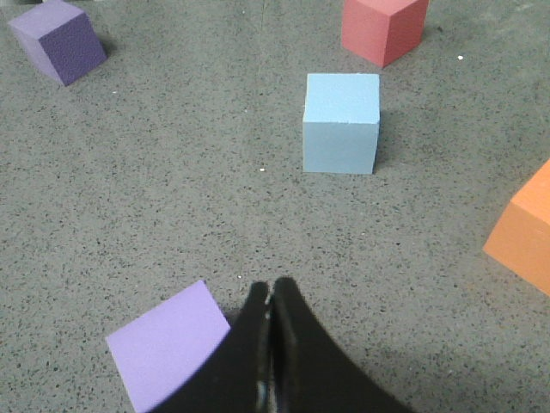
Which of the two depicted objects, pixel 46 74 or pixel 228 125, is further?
pixel 46 74

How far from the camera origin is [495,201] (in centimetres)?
34.0

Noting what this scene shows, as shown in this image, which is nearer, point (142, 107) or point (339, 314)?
point (339, 314)

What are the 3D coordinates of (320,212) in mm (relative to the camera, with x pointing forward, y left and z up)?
(349, -39, -13)

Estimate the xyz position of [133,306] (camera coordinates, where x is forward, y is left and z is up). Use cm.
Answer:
(31.3, 10.2, -8.1)

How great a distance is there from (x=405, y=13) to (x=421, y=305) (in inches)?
11.25

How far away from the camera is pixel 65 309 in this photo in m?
0.316

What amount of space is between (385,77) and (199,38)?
0.227 metres

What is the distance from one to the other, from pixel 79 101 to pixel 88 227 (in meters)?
0.171

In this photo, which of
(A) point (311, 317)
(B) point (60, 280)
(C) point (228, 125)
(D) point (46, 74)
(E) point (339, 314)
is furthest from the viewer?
(D) point (46, 74)

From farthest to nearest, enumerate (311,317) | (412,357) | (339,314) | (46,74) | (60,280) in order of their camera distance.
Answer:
(46,74) → (60,280) → (339,314) → (412,357) → (311,317)

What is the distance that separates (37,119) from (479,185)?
434 mm

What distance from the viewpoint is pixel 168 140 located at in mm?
412

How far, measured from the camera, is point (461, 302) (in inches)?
11.60

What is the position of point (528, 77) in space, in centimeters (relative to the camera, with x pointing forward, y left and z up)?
(42.3, -25.3, 11.7)

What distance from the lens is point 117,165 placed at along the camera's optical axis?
398 mm

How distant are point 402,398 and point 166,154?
0.281m

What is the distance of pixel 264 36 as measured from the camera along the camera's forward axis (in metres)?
0.505

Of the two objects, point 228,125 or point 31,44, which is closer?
point 228,125

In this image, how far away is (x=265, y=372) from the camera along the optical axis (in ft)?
0.251

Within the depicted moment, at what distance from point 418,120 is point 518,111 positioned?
0.091 metres

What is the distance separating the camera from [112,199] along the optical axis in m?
0.375

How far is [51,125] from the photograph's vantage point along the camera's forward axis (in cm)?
43.9
